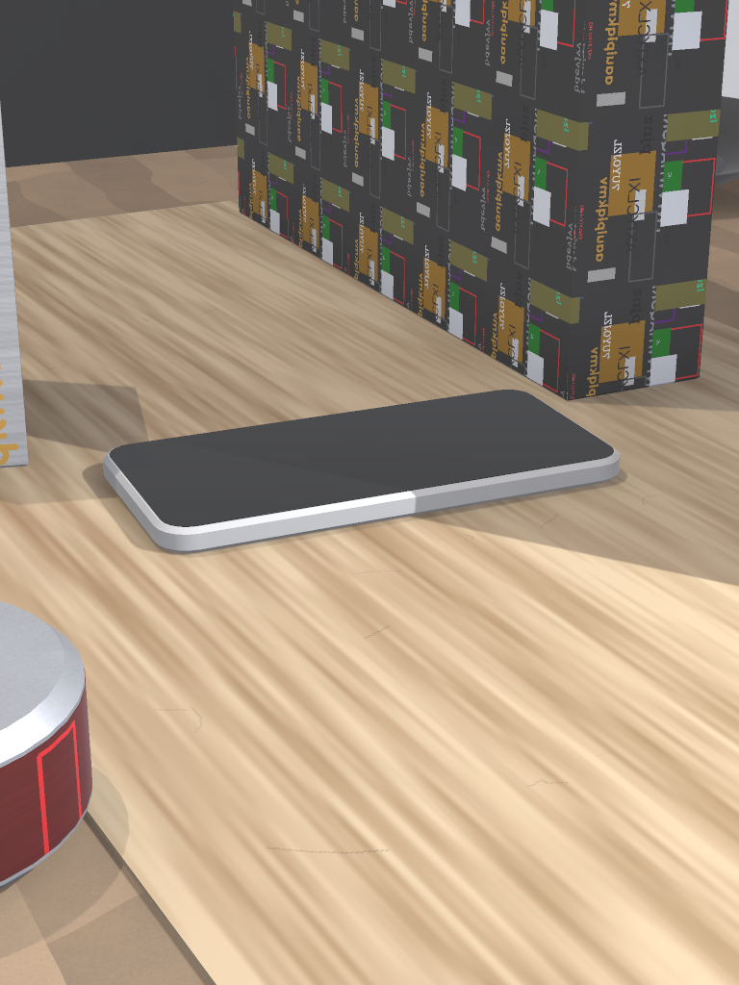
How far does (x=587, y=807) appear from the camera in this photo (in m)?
0.379

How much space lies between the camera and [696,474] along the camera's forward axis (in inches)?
21.89

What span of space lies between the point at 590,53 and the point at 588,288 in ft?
0.263

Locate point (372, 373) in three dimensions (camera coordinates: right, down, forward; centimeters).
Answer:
(0.1, -4.4, 64.7)

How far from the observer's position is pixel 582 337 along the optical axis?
0.612 metres

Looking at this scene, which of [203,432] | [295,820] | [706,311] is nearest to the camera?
[295,820]

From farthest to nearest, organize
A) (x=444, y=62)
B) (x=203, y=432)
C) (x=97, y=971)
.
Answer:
(x=444, y=62)
(x=203, y=432)
(x=97, y=971)

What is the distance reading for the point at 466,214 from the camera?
662 millimetres

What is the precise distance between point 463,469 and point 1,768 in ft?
0.759

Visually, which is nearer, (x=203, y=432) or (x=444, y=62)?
(x=203, y=432)

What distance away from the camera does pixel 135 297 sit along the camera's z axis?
0.738 meters

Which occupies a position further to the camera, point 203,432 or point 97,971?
point 203,432

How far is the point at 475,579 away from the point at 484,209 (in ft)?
0.687

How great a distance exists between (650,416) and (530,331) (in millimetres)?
58

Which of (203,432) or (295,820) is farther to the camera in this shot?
(203,432)

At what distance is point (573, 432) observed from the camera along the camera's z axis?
0.567 metres

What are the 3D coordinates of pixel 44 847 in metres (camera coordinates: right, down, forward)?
(-0.066, 0.072, 0.353)

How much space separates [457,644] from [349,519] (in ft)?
0.257

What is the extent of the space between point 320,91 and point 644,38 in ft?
0.707

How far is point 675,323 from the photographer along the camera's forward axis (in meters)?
0.628

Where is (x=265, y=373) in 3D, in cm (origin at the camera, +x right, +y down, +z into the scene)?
(-3.9, -4.4, 64.7)

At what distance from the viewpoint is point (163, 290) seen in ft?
2.455

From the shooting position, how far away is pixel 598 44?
0.573 meters
